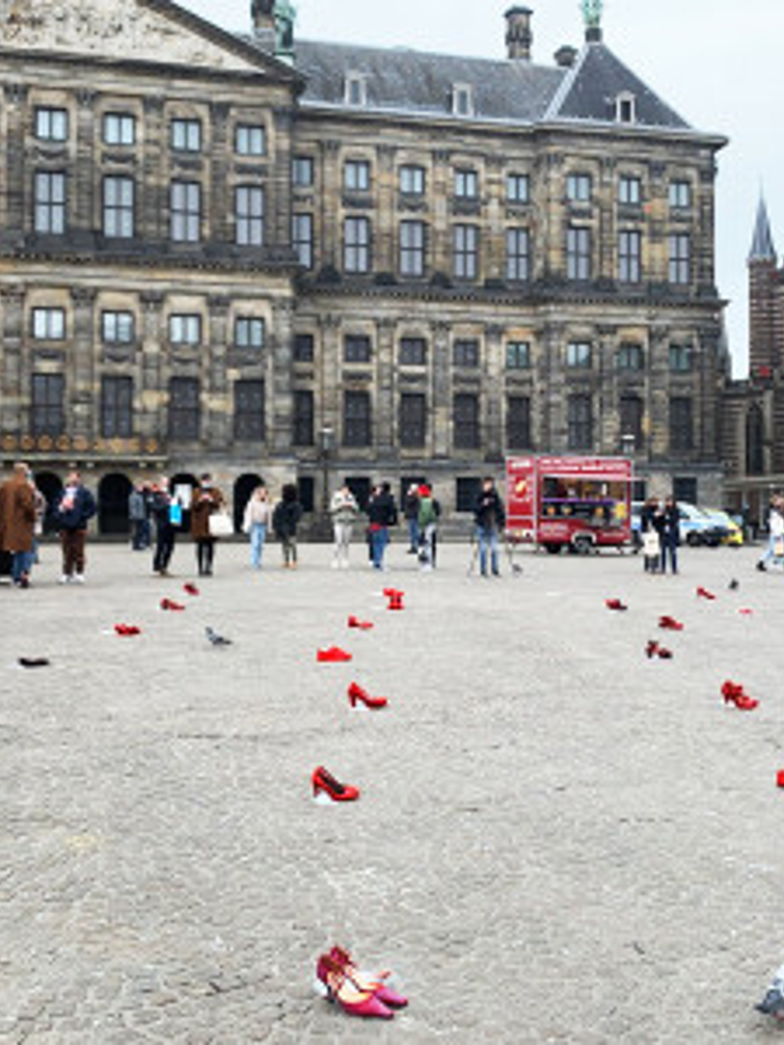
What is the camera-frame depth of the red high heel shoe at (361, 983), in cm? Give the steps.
Opposite edges: (317, 957), (407, 1006)
Physical size across the view ~ 32.6 cm
Size in pixels = sqrt((407 - 317)**2 + (1006 - 957)**2) = 102 px
Focal length ~ 1250 px
Depth = focal length * physical size / size in pixels = 1250 * 32.6 / 102 = 399.5 cm
